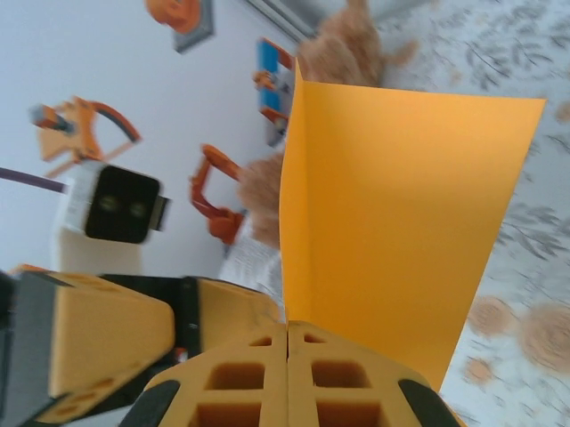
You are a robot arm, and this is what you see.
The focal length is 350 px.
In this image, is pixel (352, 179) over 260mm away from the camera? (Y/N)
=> N
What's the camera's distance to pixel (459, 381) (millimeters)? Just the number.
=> 246
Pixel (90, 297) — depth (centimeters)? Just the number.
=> 12
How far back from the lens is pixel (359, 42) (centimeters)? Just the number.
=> 41
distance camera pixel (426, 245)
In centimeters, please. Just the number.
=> 13
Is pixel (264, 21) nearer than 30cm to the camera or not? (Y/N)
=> N
